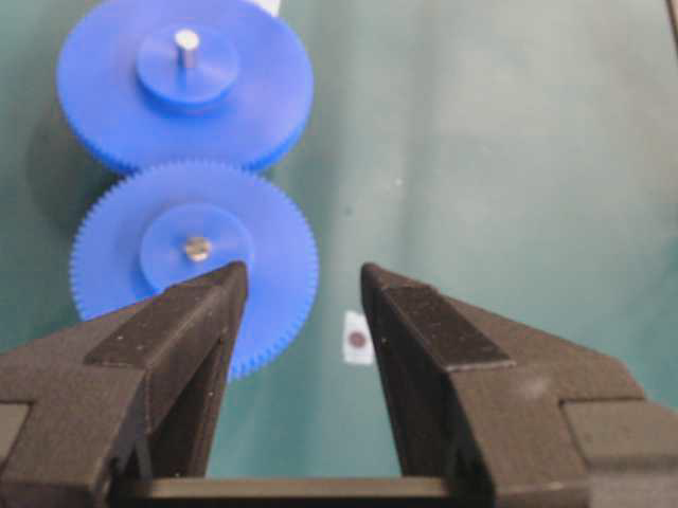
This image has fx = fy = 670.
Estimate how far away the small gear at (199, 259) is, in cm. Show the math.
Actual span ≈ 12.6 cm
Edges: (85, 215), (311, 303)
Span in pixels = √((311 − 85)² + (303 − 215)²) = 243 px
Depth = focal length × actual span ÷ span in pixels = 670 × 12.6 ÷ 243 = 34.7 cm
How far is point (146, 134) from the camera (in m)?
0.394
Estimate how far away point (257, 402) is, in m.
0.366
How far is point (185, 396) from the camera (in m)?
0.135
